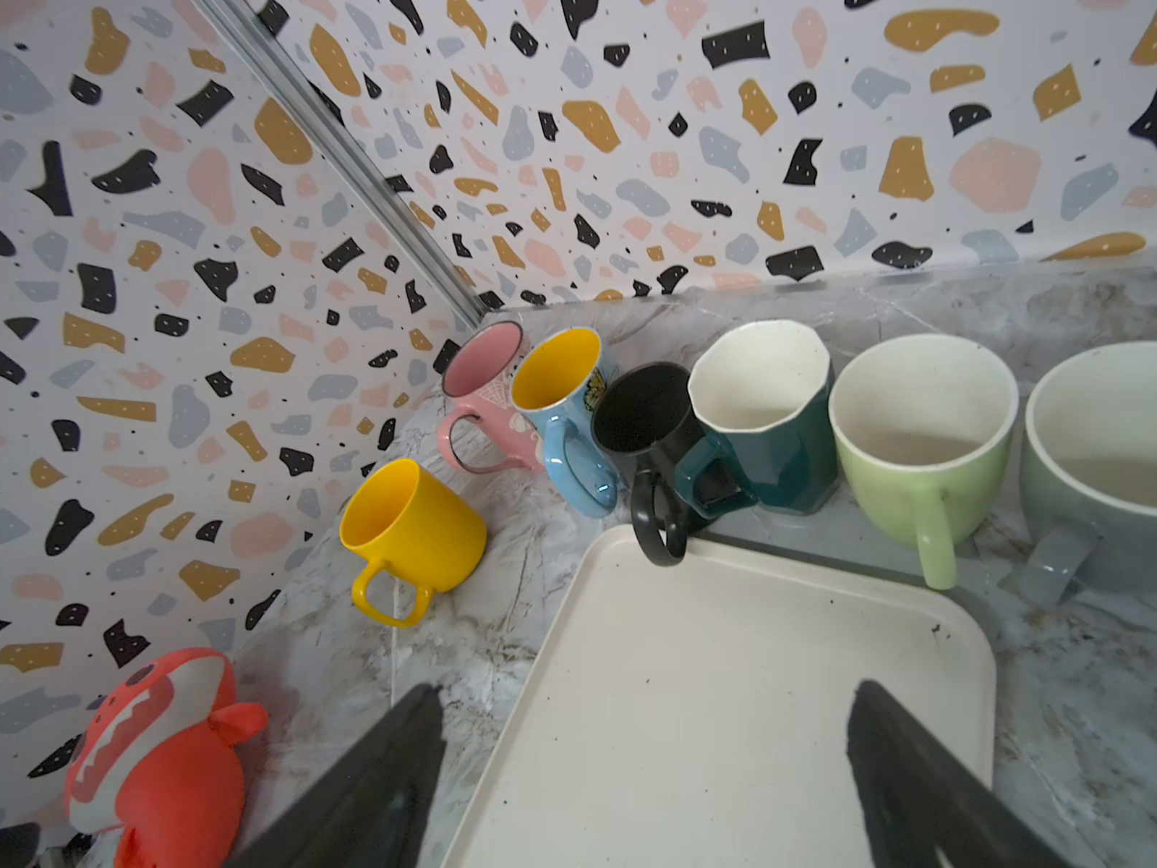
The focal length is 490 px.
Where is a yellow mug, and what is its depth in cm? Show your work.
Pixel: (418, 534)
Edges: (350, 502), (451, 588)
Span in the image = √((451 − 350)² + (588 − 502)²) = 133 px
Actual span ≈ 11.2 cm
Depth = focal length × actual span / span in the image = 490 × 11.2 / 133 = 41.3 cm
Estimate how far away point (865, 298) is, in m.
0.441
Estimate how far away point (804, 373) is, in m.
0.305
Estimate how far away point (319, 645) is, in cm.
48.7
